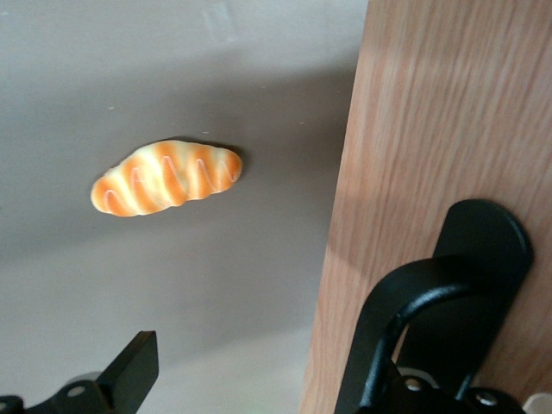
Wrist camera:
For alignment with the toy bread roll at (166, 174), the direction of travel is left.
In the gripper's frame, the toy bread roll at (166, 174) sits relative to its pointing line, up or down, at 6.3 cm up.
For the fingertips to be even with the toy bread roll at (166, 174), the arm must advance 14.1 cm.
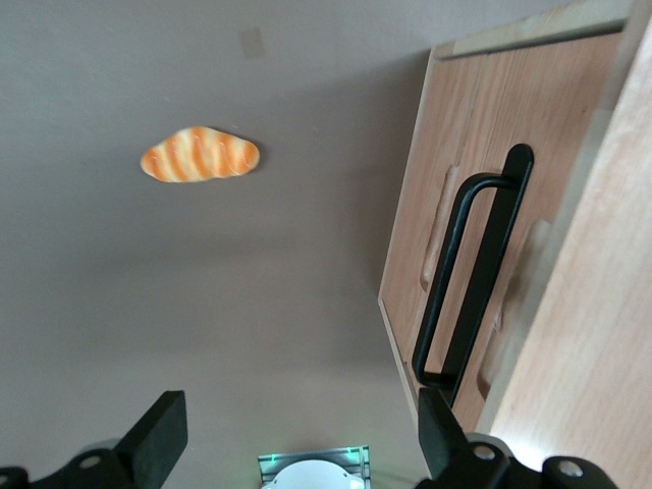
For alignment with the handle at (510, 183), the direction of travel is right.
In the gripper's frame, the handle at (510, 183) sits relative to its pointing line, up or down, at 7.9 cm up.
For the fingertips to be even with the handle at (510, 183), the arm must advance 9.3 cm.
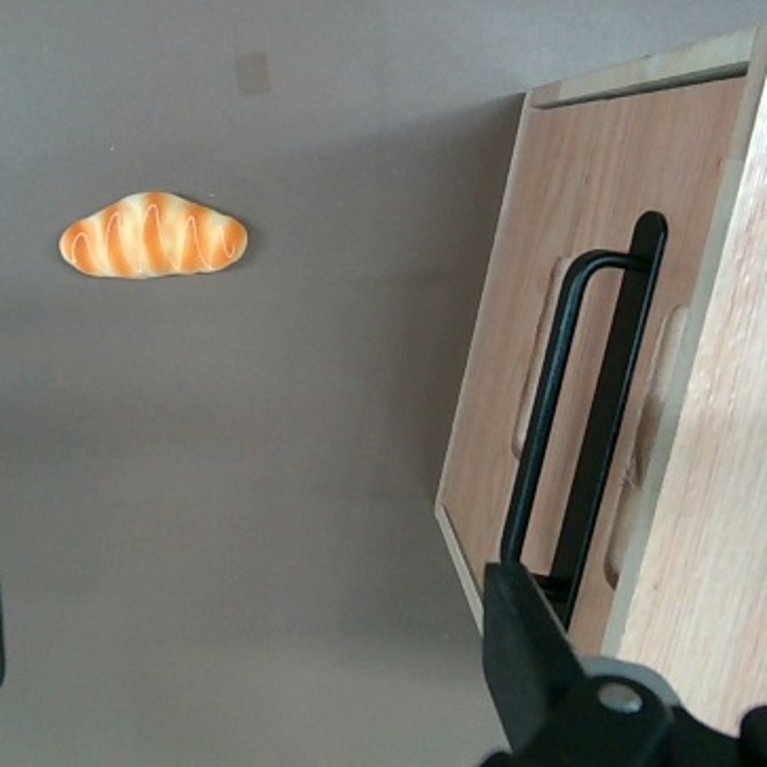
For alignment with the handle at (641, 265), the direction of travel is right.
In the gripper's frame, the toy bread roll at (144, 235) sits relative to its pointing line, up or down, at 1.1 cm up.
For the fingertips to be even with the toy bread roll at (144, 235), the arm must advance 43.5 cm.
